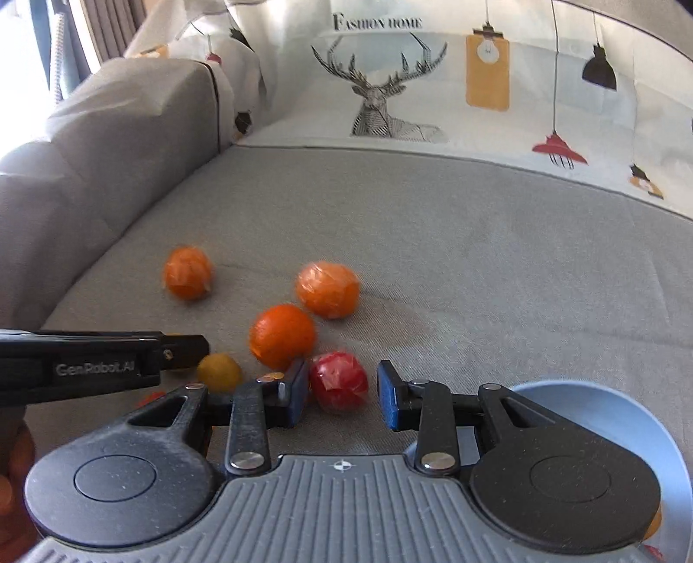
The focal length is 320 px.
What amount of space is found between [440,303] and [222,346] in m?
0.145

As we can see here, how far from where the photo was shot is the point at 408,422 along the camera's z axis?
9.4 cm

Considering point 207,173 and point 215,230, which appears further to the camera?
point 207,173

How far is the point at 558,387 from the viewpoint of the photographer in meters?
0.129

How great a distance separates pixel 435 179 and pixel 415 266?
0.401ft

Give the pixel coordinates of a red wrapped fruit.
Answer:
[339, 381]

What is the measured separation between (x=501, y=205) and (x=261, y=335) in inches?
9.18

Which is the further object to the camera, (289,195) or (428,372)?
(289,195)

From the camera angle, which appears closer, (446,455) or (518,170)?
(446,455)

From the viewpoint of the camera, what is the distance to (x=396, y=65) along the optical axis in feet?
1.209

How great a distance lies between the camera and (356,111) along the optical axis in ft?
1.303

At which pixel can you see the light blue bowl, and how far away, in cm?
(607, 416), 11.9 cm

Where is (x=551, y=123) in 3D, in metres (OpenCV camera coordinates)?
(0.280, -0.226, 0.327)

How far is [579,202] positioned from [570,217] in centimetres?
3.6

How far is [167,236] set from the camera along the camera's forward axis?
275 mm

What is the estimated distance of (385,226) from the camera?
0.856 ft

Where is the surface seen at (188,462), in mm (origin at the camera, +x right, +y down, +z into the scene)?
(-30, 33, 50)

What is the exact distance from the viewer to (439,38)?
12.75 inches

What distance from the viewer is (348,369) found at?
0.137m
